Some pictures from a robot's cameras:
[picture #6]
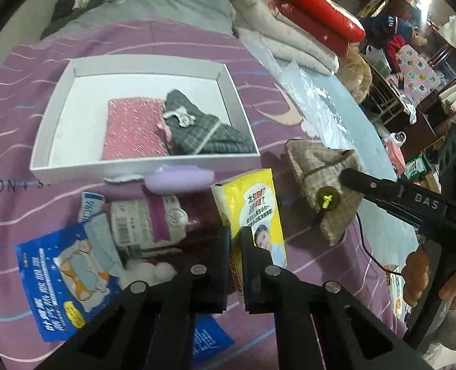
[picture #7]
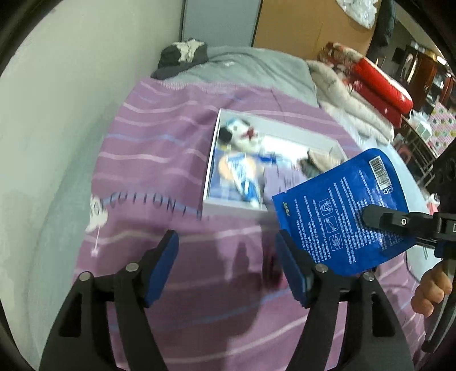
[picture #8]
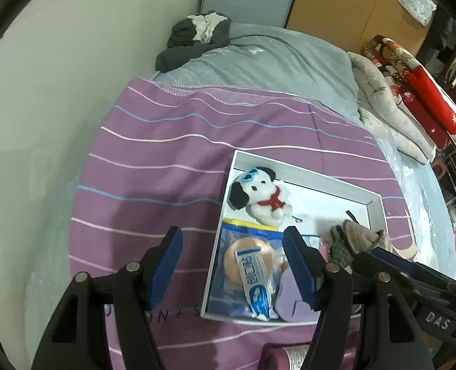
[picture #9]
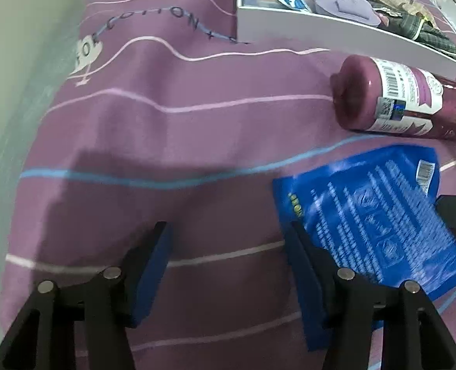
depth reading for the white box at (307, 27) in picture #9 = 16.0 cm
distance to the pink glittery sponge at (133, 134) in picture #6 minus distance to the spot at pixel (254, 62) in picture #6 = -16.1 cm
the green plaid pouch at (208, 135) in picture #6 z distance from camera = 20.1 cm
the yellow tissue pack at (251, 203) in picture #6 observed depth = 13.0 cm
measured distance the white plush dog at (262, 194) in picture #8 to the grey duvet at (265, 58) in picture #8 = 46.7 cm
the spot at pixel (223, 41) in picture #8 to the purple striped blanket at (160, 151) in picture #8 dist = 57.0 cm
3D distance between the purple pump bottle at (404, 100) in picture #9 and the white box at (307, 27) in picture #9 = 10.0 cm
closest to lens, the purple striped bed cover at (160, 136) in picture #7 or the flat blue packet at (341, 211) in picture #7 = the flat blue packet
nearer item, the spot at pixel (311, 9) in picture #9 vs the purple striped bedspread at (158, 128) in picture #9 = the purple striped bedspread at (158, 128) in picture #9
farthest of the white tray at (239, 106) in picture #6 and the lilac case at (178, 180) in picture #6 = the white tray
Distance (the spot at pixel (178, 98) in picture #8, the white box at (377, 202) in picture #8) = 39.0 cm
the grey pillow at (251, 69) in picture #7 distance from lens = 57.8 cm
